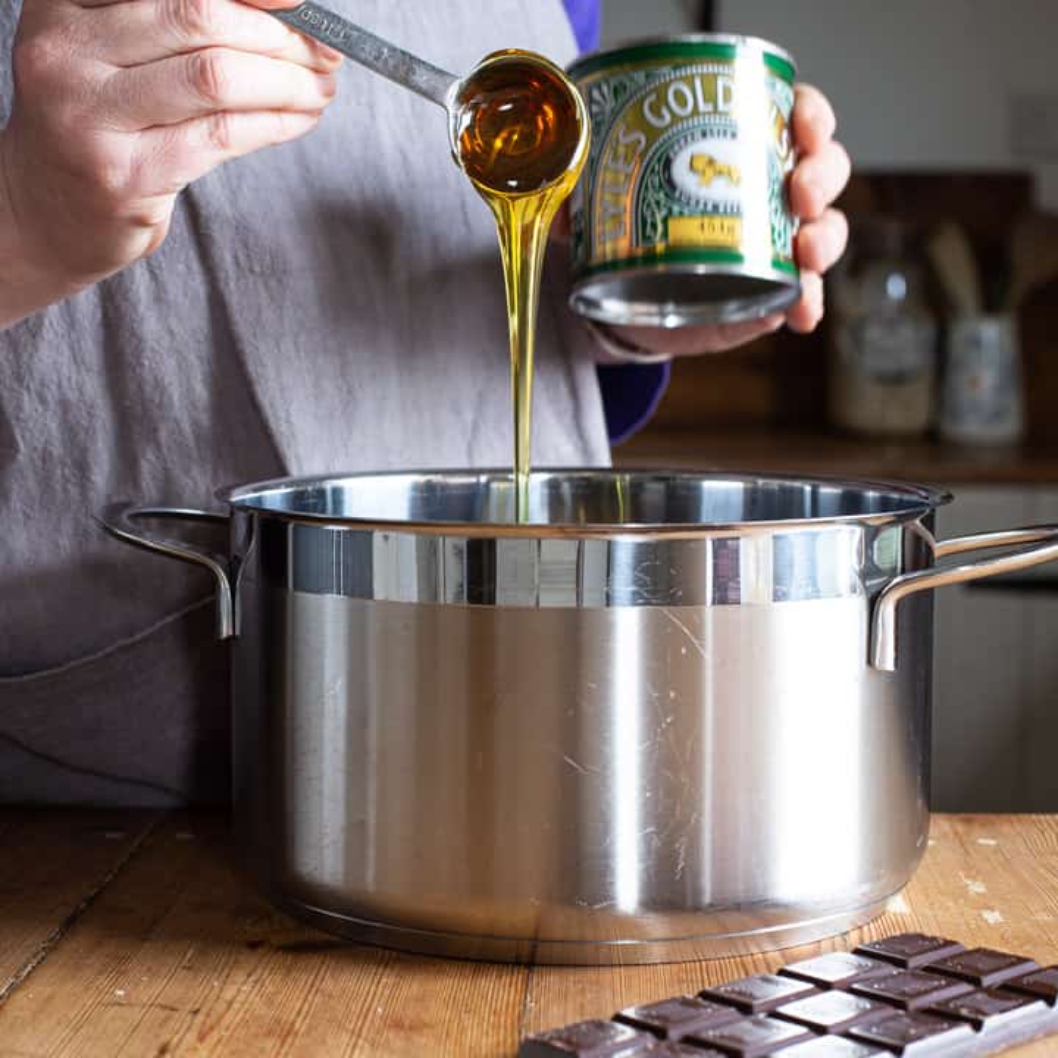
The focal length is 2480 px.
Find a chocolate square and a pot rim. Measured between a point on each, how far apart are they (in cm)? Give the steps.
Chocolate square: at (678, 1016), depth ~ 66.6 cm
Pot rim: at (592, 532), depth ~ 69.7 cm
Offset in the image plane ~ 13.2 cm
Depth offset = 69.7 - 66.6 = 3.1 cm
Total distance = sqrt(offset in the image plane**2 + depth offset**2) = sqrt(13.2**2 + 3.1**2) = 13.6 cm
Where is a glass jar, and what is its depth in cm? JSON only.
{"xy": [882, 335], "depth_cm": 201.9}
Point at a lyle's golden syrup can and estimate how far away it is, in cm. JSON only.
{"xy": [685, 184], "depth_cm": 82.4}
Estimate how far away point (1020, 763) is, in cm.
176.1
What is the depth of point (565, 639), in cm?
70.2
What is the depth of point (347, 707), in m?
0.73
